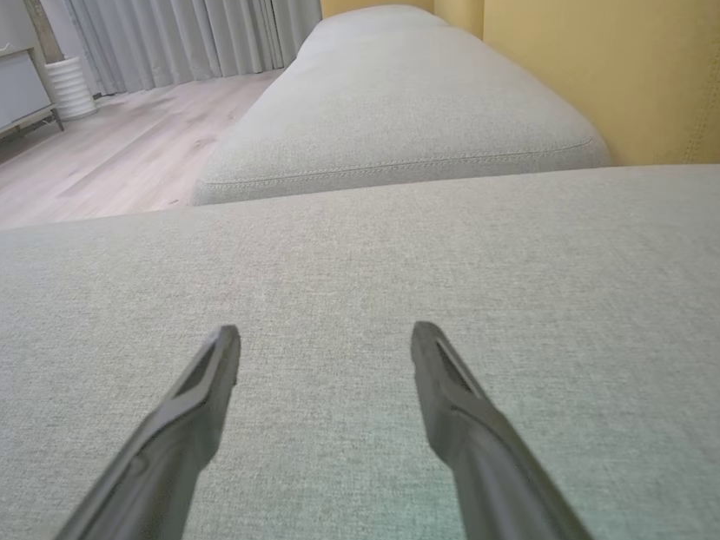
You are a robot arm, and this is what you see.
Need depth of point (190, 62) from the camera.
3390 millimeters
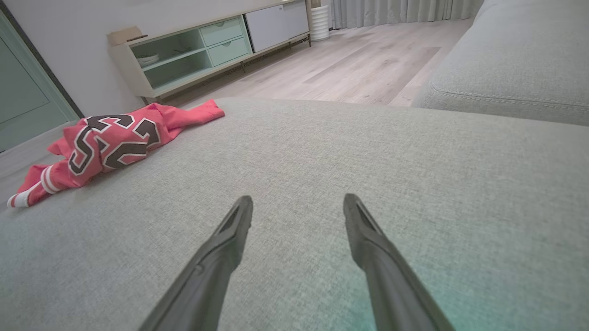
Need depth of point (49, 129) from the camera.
2071 millimeters
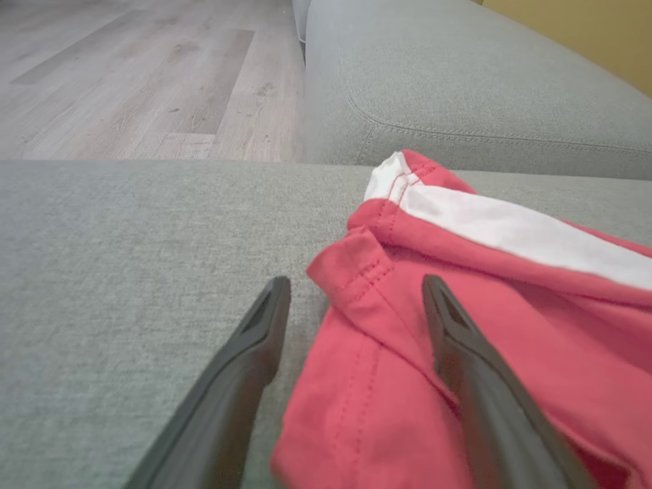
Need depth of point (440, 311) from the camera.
85 millimeters
